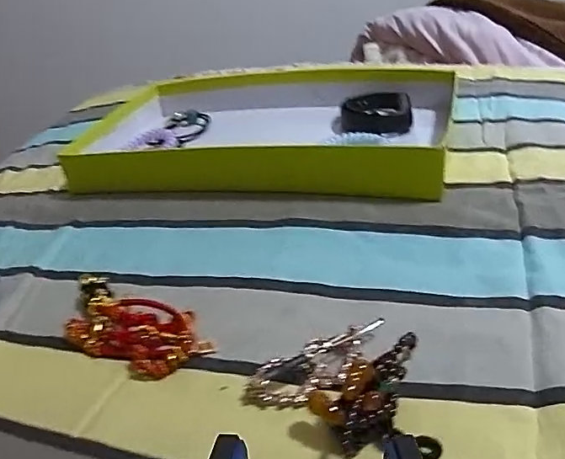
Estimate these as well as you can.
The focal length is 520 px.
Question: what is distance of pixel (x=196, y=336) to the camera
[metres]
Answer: 0.229

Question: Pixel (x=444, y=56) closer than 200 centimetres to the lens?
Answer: Yes.

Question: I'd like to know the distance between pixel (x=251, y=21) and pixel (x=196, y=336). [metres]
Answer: 1.312

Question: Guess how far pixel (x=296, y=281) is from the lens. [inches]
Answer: 9.8

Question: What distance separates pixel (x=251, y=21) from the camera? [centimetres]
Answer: 137.6

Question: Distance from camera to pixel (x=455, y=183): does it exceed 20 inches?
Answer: No.

